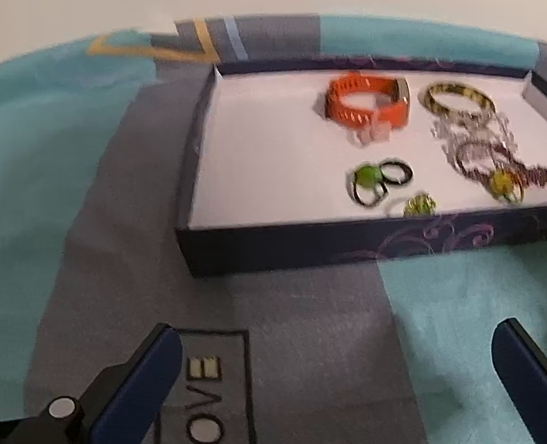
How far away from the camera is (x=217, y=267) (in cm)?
17.5

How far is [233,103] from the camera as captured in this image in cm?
29.4

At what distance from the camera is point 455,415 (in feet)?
0.405

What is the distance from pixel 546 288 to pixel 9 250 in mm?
305

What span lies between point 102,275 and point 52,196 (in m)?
0.088

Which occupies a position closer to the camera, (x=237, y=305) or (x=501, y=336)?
(x=501, y=336)

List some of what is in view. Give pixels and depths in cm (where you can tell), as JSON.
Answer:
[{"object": "silver chain", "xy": [477, 128]}, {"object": "green bead", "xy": [372, 177], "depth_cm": 20.8}, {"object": "purple bracelet", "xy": [495, 165]}, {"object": "orange watch", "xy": [365, 102]}, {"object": "yellow-black bangle", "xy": [460, 99]}, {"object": "dark blue tray", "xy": [307, 246], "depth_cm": 16.8}]

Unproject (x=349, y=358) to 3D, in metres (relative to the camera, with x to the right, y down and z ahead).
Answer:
(0.029, 0.056, 0.147)

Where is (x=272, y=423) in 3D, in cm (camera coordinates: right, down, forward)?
(-0.3, 7.5, 13.0)

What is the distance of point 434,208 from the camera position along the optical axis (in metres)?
0.197

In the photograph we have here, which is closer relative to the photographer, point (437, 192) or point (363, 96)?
point (437, 192)

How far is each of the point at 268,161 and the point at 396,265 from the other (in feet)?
0.343

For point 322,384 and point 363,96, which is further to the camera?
point 363,96

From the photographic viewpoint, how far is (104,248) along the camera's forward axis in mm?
194

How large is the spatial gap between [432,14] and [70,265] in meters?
0.391

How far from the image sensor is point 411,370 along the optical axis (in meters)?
0.140

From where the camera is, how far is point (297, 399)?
136 mm

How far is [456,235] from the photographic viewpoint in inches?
6.64
